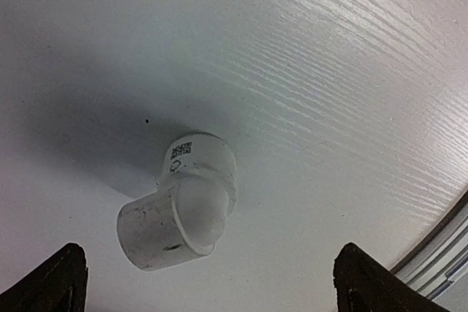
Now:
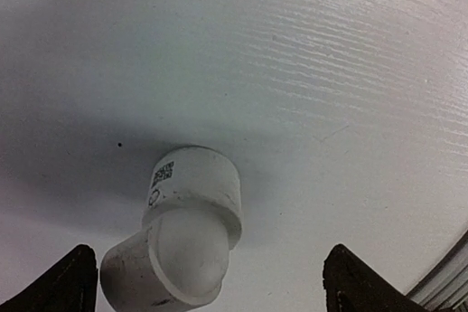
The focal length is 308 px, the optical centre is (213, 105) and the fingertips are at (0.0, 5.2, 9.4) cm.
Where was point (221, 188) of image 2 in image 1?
[228, 168]
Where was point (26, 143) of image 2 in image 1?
[58, 104]
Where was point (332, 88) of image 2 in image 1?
[320, 110]
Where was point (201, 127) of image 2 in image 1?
[217, 119]
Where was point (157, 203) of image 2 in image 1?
[179, 170]
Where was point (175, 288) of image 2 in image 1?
[187, 236]
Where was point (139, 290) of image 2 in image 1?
[155, 236]
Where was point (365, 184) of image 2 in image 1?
[330, 191]
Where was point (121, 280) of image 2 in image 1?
[139, 228]
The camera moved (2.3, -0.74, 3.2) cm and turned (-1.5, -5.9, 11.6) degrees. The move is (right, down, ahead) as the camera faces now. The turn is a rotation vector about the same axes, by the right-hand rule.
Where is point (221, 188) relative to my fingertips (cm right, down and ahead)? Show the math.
Match in image 1: (228, 168)
Lens distortion: small
Without the rotation = (228, 168) rotated by (1.5, 5.9, -11.6) degrees = (271, 153)
Shift in x = 271 − 221 = 50 px
Pixels from centre = 271 − 213 = 58 px
Depth = (focal length × move right − pixels from centre × move ahead) ÷ shift = (308 × 2.3 − 58 × 3.2) ÷ 50 = (708.4 − 185.6) ÷ 50 = 522.8 ÷ 50 = 10.5 cm
Right of the camera = (x − centre x) × depth ÷ focal length = (221 − 213) × 10.5 ÷ 308 = 0.3 cm
Down from the camera = (y − centre y) × depth ÷ focal length = (188 − 105) × 10.5 ÷ 308 = 2.8 cm
Offset = (right, down, depth) − fingertips = (0.3, 2.8, 10.5) − (0.0, 5.2, 9.4) = (0.3, -2.4, 1.1) cm
Between the fingers? no
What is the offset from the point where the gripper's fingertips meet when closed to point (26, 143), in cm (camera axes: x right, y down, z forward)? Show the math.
Match in image 1: (58, 104)
Lens distortion: too large to triangulate
Depth ≈ 12.6 cm
Right of the camera ≈ -8.8 cm
Down from the camera ≈ 1.8 cm
Offset = (right, down, depth) − fingertips = (-8.8, 1.8, 12.6) − (0.0, 5.2, 9.4) = (-8.8, -3.4, 3.2) cm
Between the fingers? no
